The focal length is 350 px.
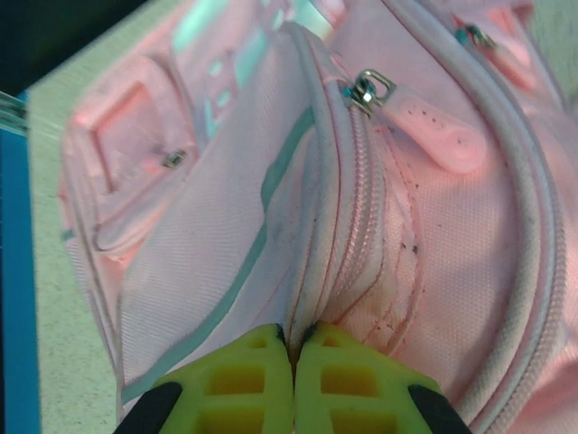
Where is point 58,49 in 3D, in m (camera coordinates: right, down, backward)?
(-0.315, -0.228, -0.475)

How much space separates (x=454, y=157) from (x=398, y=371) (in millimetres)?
82

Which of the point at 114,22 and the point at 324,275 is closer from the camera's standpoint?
the point at 324,275

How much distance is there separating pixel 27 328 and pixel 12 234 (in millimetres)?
134

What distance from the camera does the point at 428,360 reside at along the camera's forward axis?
0.11 metres

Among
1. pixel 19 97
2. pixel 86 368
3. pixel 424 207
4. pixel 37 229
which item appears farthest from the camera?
pixel 19 97

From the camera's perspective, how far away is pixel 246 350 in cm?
7.5

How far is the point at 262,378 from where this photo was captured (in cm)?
6.9

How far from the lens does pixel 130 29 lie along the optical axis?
0.43 meters

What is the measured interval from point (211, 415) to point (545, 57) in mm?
299

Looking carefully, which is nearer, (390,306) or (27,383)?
(390,306)

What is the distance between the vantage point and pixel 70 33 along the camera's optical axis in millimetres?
460

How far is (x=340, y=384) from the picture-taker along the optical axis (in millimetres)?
70

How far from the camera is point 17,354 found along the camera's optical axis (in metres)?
0.42

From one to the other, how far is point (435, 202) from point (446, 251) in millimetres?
18

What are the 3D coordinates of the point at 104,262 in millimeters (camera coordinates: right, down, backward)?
(-160, 40, -303)

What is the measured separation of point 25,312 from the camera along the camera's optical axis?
1.393ft
